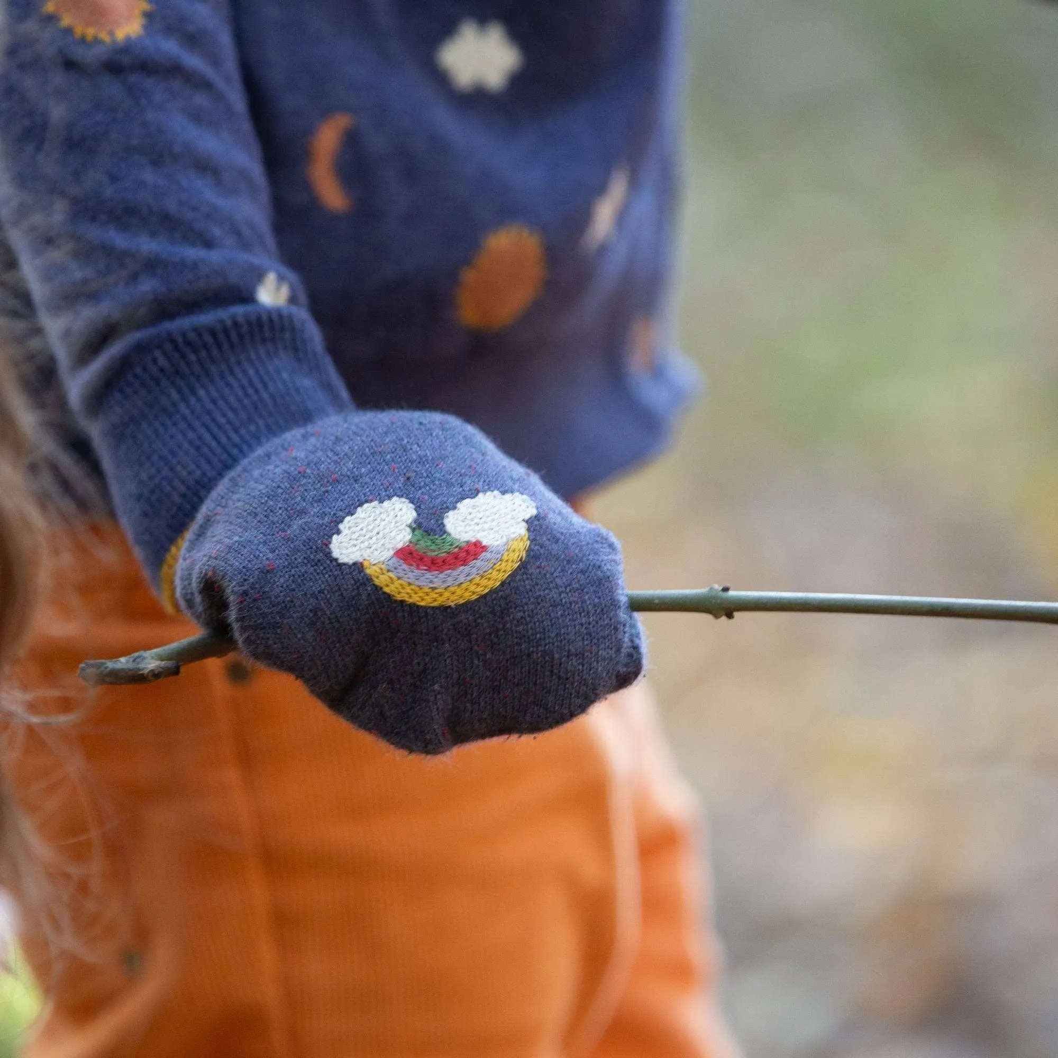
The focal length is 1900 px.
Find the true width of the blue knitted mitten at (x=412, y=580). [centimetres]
~6.6 centimetres

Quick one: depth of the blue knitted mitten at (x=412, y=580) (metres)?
~0.386 metres

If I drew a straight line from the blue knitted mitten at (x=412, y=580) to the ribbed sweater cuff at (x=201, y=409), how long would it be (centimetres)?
~7.5 centimetres

